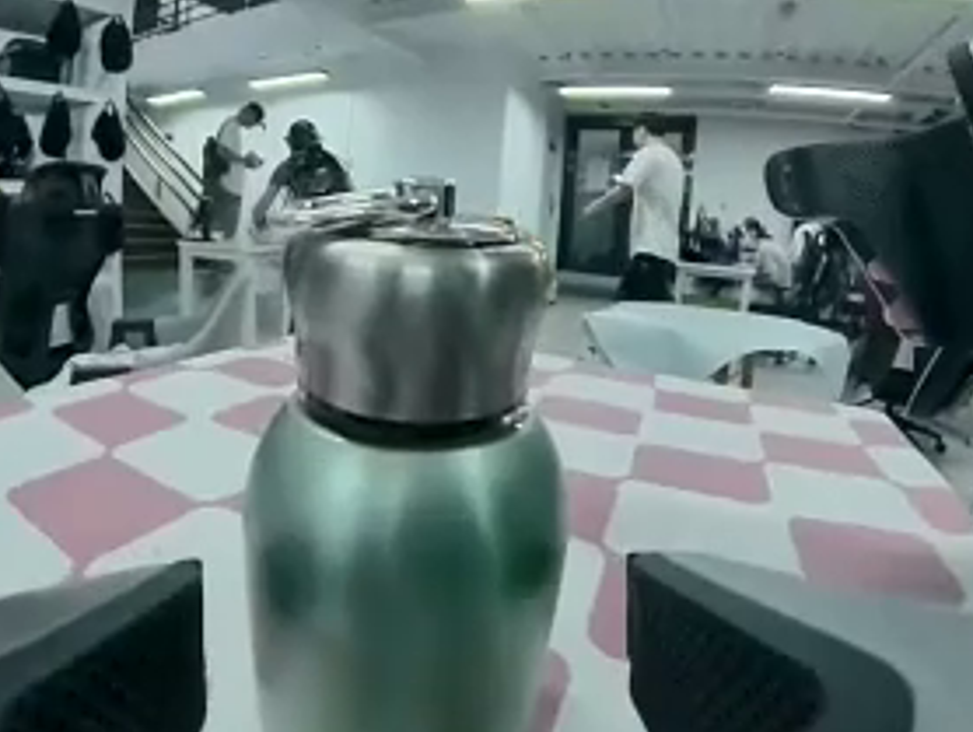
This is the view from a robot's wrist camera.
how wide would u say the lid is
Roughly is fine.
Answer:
Around 44 millimetres.
